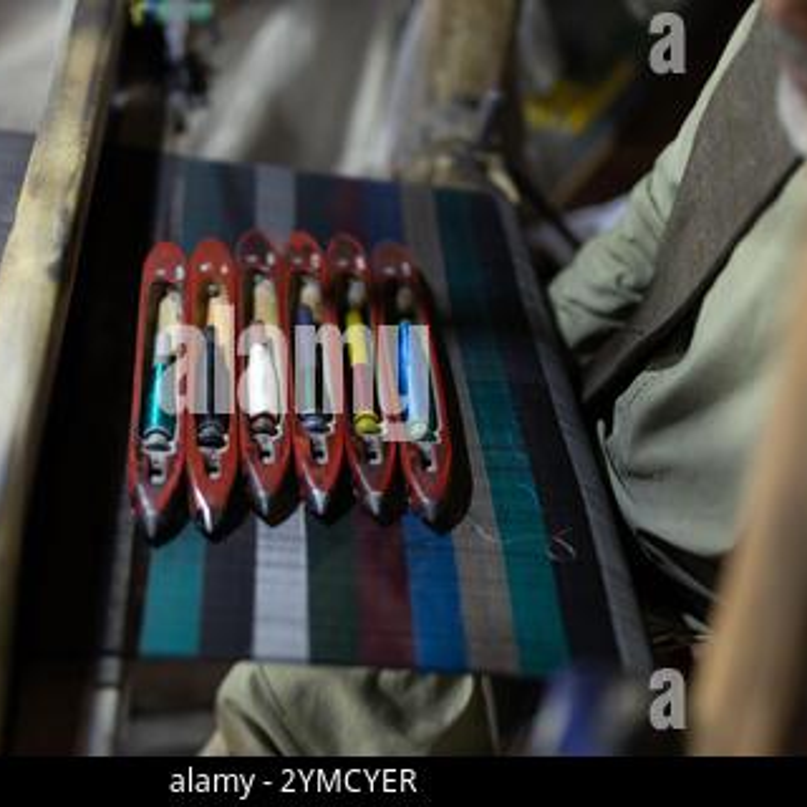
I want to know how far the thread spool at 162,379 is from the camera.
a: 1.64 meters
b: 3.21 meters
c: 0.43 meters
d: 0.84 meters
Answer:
a
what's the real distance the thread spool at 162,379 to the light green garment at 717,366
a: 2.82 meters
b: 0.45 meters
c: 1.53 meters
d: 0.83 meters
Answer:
b
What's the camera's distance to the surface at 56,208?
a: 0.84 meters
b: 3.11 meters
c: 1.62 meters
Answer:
c
